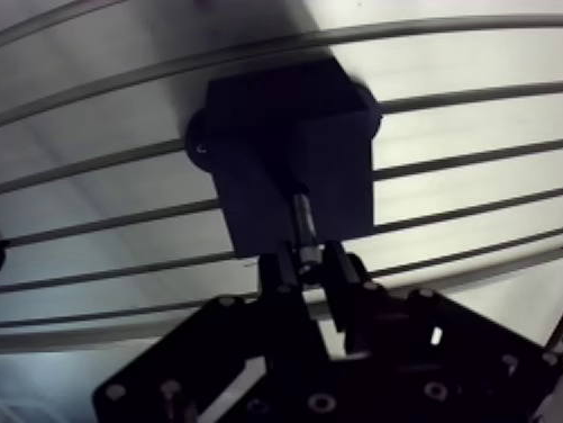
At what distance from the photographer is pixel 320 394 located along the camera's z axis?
0.273ft

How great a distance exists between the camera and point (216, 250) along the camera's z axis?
317mm

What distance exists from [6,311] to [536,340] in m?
0.59

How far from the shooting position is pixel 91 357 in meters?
0.38

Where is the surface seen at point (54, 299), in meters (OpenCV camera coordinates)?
(-0.199, 0.079, 0.338)

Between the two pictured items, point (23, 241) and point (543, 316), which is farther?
point (543, 316)

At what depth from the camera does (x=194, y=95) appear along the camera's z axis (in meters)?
0.24

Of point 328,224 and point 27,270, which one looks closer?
point 328,224

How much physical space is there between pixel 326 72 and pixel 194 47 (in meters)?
0.07

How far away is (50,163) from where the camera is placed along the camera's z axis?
0.25 meters

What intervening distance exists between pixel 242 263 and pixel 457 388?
254 mm

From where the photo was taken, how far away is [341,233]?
0.22 m

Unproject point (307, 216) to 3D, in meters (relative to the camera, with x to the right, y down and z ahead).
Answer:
(0.011, 0.002, 0.192)

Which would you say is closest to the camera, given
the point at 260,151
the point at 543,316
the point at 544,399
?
the point at 544,399

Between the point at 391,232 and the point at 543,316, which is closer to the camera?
the point at 391,232

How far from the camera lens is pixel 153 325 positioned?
370mm

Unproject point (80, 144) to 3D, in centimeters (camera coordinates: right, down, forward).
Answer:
(-12.6, -4.3, 24.9)

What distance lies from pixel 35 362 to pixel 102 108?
0.30m

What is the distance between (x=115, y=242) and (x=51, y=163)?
79 millimetres

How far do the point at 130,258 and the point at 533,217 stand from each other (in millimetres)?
340

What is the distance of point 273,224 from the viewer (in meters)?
0.21

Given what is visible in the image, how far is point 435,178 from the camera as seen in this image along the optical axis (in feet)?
0.97

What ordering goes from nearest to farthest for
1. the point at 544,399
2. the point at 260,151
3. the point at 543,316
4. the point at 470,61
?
the point at 544,399 → the point at 260,151 → the point at 470,61 → the point at 543,316
